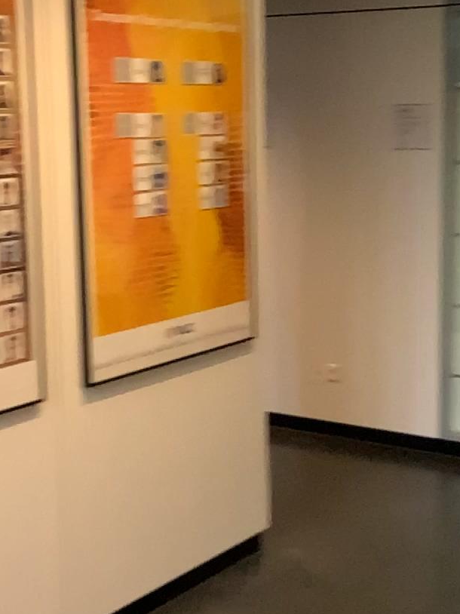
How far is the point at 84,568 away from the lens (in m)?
3.82

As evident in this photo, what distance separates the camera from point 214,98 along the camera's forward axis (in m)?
4.23

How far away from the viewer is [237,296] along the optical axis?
4.44m

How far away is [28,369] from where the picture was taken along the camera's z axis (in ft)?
11.6

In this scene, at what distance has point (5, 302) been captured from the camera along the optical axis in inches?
135

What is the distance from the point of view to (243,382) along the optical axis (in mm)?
4493

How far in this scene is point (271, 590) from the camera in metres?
4.26

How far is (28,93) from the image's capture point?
3408 millimetres
